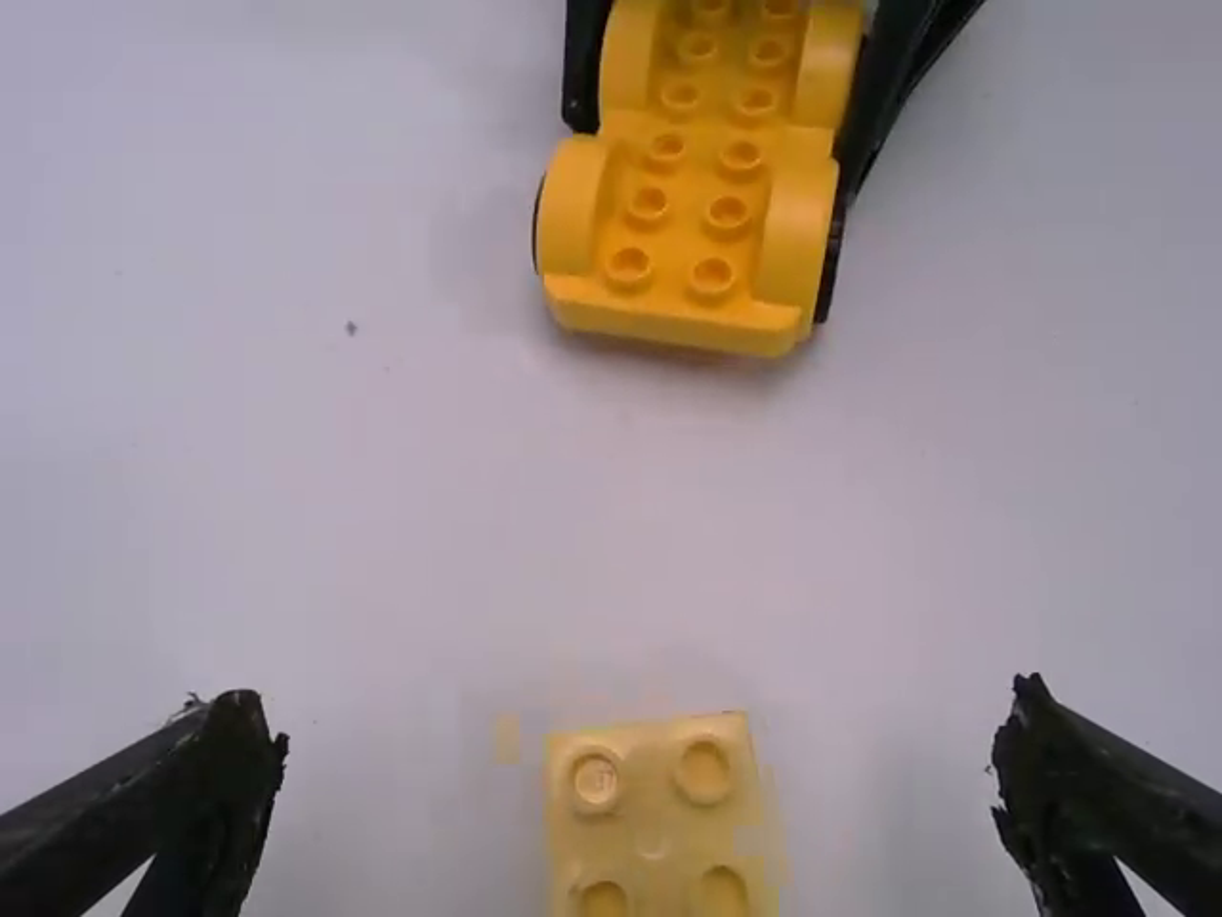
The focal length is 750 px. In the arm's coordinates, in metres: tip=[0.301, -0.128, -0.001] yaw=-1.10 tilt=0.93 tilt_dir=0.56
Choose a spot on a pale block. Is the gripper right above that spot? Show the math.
Pale block: at (648, 820)
Where the gripper would land: (645, 753)
Error right in the picture ≈ 0.000 m
Error up in the picture ≈ -0.009 m
Picture right, in the arm's axes = (cos(yaw), sin(yaw)) = (cos(-1.10), sin(-1.10)) = (0.454, -0.891)
Picture up, in the arm's axes = (-sin(yaw), cos(yaw)) = (0.891, 0.454)
Move = error right · picture right + error up · picture up = 0.000 · (0.454, -0.891) + (-0.009) · (0.891, 0.454) = (-0.008, -0.004) m
Goal = tip + move = (0.301, -0.128) + (-0.008, -0.004) = (0.293, -0.132) m
Length of the move = √((-0.008)² + (-0.004)²) = 0.009 m
Lined up (within 0.02 m)? 0.009 < 0.02, so yes
